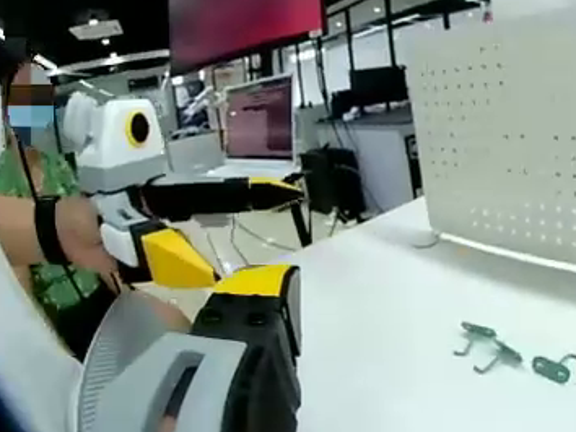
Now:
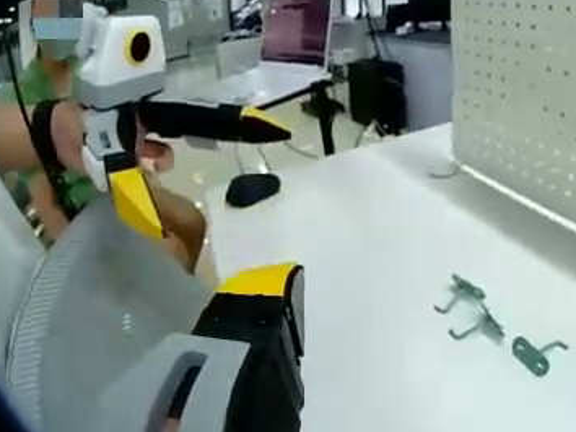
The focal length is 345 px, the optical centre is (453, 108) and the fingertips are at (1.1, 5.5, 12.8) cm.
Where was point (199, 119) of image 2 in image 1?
[208, 195]
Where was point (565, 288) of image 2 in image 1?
[564, 312]
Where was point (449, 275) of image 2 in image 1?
[459, 324]
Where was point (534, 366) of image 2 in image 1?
[556, 376]
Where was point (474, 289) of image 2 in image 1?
[484, 330]
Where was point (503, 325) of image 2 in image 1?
[518, 351]
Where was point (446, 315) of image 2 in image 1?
[466, 357]
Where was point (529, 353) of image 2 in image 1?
[549, 367]
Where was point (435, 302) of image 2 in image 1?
[453, 349]
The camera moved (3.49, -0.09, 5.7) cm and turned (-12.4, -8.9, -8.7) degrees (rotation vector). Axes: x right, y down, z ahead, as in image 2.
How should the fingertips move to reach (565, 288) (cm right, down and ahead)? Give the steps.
In image 1: (564, 312)
Lens distortion: too large to triangulate
Depth by eye ≈ 32.5 cm
Right of the camera ≈ 12.2 cm
Down from the camera ≈ 19.7 cm
From the fingertips = (right, down, depth) - fingertips = (12.2, 19.7, 32.5) - (1.1, 5.5, 12.8) = (11.1, 14.2, 19.7) cm
Would closing now pinch that exact spot? no
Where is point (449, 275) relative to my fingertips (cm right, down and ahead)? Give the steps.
In image 1: (459, 324)
Lens distortion: too large to triangulate
Depth by eye ≈ 35.4 cm
Right of the camera ≈ -0.4 cm
Down from the camera ≈ 18.8 cm
From the fingertips = (right, down, depth) - fingertips = (-0.4, 18.8, 35.4) - (1.1, 5.5, 12.8) = (-1.5, 13.3, 22.6) cm
Would closing now pinch that exact spot? no
